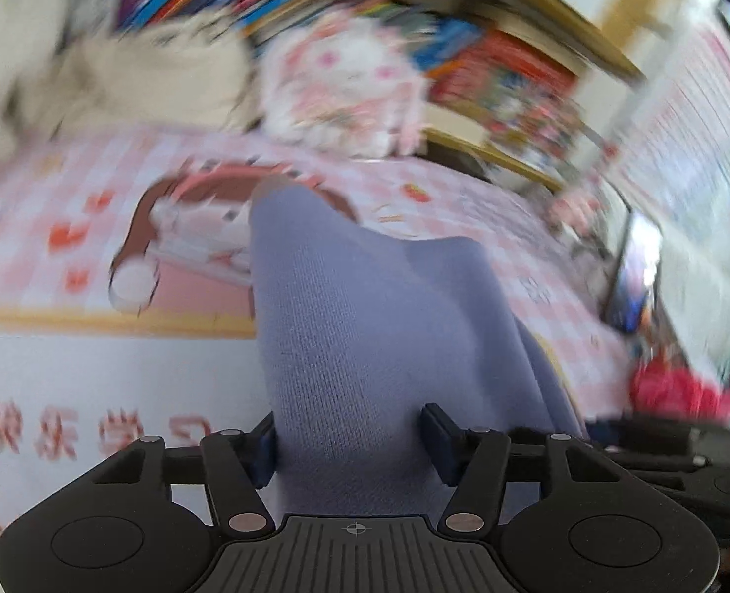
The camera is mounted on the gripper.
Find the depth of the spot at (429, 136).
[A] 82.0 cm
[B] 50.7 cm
[B]
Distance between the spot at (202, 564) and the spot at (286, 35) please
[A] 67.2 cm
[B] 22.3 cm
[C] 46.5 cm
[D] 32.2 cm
[C]
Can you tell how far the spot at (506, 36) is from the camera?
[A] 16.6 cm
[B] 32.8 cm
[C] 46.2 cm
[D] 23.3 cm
[C]
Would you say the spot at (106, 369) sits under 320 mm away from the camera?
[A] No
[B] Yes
[B]
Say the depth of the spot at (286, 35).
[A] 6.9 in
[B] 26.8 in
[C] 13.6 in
[C]
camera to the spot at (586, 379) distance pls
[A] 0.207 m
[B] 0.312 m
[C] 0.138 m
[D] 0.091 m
[B]
